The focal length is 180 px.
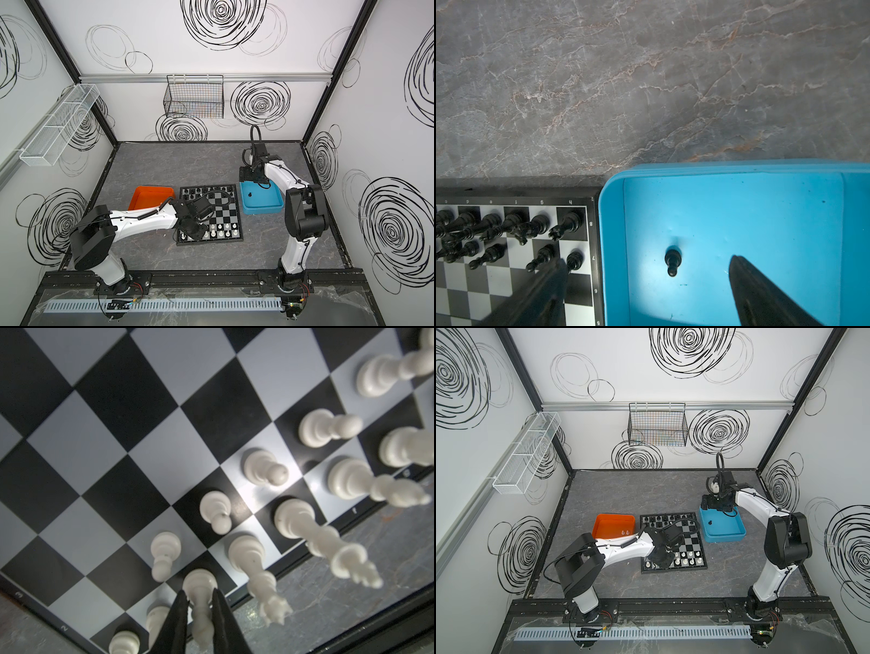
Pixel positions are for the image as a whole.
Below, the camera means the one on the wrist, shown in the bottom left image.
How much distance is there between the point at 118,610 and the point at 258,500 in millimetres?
103

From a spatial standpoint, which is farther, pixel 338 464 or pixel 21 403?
pixel 338 464

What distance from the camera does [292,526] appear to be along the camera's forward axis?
0.092m

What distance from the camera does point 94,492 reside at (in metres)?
0.084

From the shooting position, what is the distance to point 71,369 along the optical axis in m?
0.071

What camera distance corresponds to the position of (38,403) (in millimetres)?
72

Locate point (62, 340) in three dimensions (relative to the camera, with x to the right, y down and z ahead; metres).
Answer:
(-0.062, -0.056, 0.068)

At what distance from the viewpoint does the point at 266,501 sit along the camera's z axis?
0.100 m

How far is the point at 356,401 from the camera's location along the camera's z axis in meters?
0.094

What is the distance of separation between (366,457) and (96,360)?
135mm

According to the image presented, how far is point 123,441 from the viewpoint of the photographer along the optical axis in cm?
8.1

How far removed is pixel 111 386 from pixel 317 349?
91 mm

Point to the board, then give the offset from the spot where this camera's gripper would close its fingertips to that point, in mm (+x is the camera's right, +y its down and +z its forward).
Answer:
(99, 446), offset (-45, -71, -13)

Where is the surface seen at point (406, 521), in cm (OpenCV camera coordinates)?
(13.3, 2.0, 14.1)

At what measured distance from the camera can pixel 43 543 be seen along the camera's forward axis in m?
0.087

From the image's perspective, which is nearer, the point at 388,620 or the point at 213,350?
the point at 213,350

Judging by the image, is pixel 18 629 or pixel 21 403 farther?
pixel 18 629

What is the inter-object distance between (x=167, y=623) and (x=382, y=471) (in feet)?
0.418
